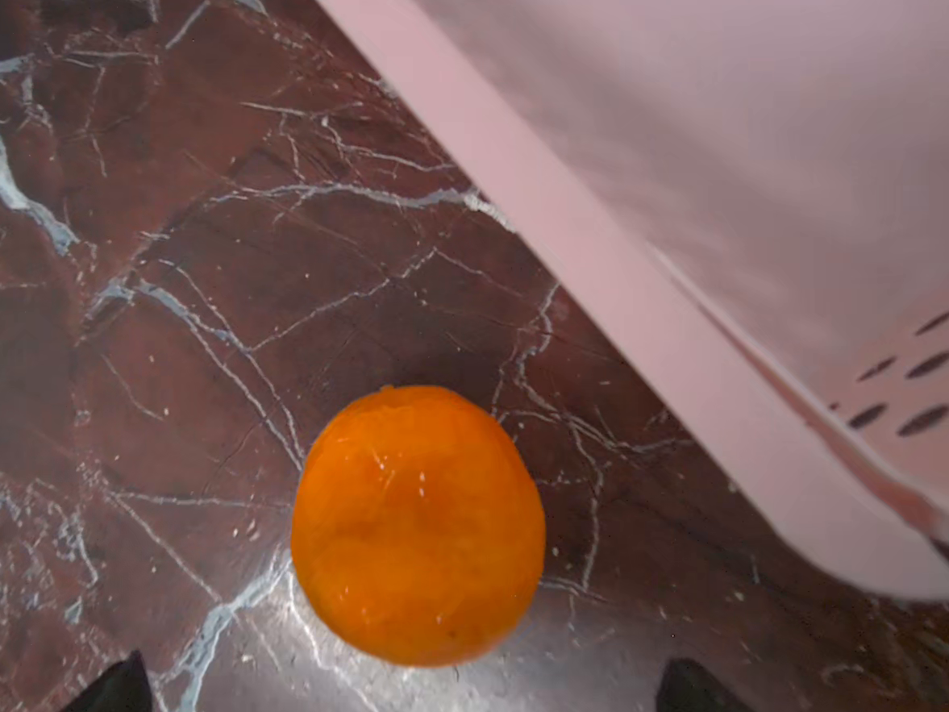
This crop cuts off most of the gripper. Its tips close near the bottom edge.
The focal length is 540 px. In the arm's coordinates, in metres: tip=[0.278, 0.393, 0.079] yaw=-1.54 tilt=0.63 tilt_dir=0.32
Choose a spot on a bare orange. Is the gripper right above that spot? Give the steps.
Bare orange: pixel (419, 527)
Spot straight below the gripper: (426, 641)
Gap right in the picture ≈ -0.001 m
Gap up in the picture ≈ 0.023 m
Picture right, in the arm's axes = (cos(yaw), sin(yaw)) = (cos(-1.54), sin(-1.54)) = (0.031, -1.000)
Picture up, in the arm's axes = (-sin(yaw), cos(yaw)) = (1.000, 0.031)
Move = gap right × picture right + gap up × picture up = -0.001 × (0.031, -1.000) + 0.023 × (1.000, 0.031) = (0.023, 0.002) m
New position = tip + move = (0.278, 0.393) + (0.023, 0.002) = (0.301, 0.395) m
Length of the move = √(0.023² + 0.002²) = 0.023 m
Lined up (within 0.02 m)? 0.023 ≥ 0.02, so no
